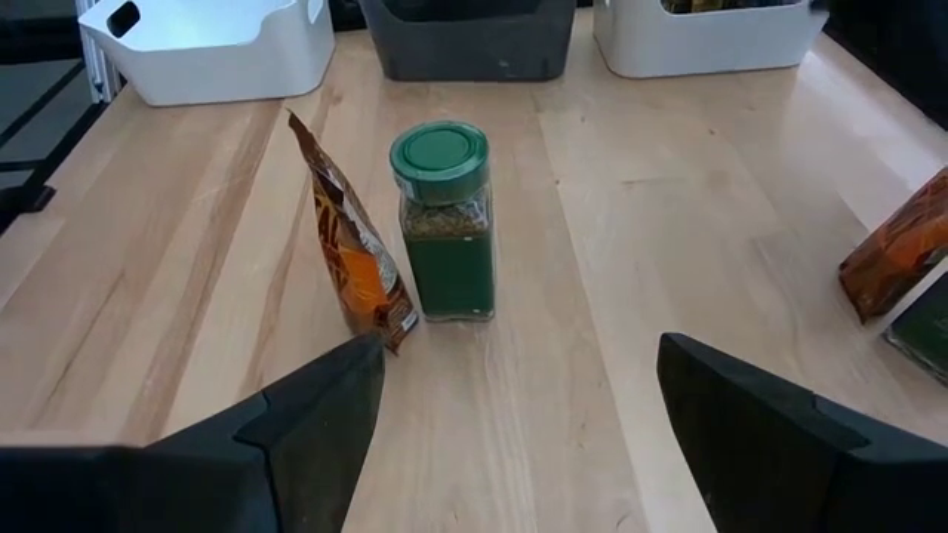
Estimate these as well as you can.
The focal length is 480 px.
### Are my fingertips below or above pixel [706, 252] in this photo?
Below.

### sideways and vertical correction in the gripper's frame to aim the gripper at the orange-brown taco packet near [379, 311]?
Left 0.060 m and down 0.051 m.

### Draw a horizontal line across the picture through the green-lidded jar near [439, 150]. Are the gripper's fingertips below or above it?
Below.

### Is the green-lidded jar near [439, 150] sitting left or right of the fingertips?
Left.

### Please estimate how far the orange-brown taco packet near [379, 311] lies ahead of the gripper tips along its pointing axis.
Approximately 0.126 m.

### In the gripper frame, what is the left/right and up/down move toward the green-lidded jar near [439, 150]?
Left 0.028 m and up 0.029 m.

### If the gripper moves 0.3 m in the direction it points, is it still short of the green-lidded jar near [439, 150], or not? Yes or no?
No.

